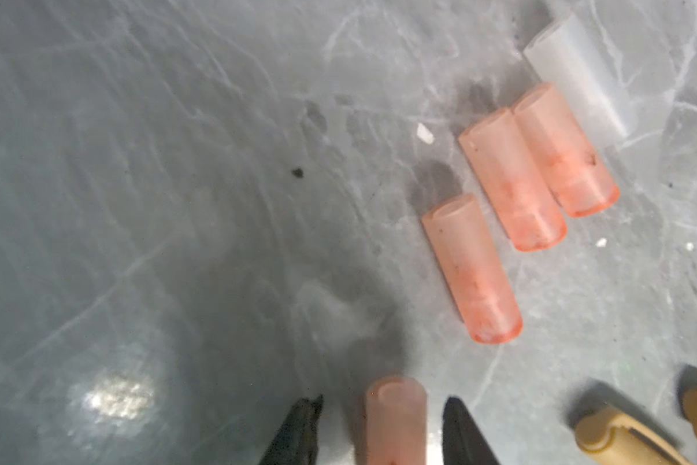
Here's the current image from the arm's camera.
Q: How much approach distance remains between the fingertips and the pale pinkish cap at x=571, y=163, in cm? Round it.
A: About 4 centimetres along the axis.
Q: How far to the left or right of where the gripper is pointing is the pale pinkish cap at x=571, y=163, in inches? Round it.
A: Maybe 2 inches right.
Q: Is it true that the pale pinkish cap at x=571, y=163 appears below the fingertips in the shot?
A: No.
